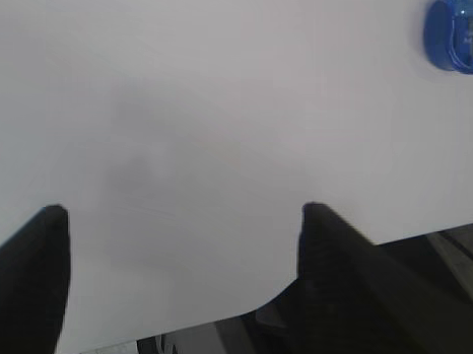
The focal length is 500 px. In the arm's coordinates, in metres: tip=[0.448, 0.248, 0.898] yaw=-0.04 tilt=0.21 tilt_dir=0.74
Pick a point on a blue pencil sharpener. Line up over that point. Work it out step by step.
Blue pencil sharpener: pixel (463, 21)
Spot straight below the gripper: (141, 116)
Error right in the image ≈ 0.155 m
Error up in the image ≈ 0.047 m
Image right, in the arm's axes = (cos(yaw), sin(yaw)) = (cos(-0.04), sin(-0.04)) = (0.999, -0.040)
Image up, in the arm's axes = (-sin(yaw), cos(yaw)) = (0.040, 0.999)
Move = error right · image right + error up · image up = 0.155 · (0.999, -0.040) + 0.047 · (0.040, 0.999) = (0.157, 0.041) m
Target = tip + move = (0.448, 0.248) + (0.157, 0.041) = (0.605, 0.289) m
Length of the move = √(0.157² + 0.041²) = 0.162 m
Lined up already (within 0.02 m)? 0.162 ≥ 0.02, so no
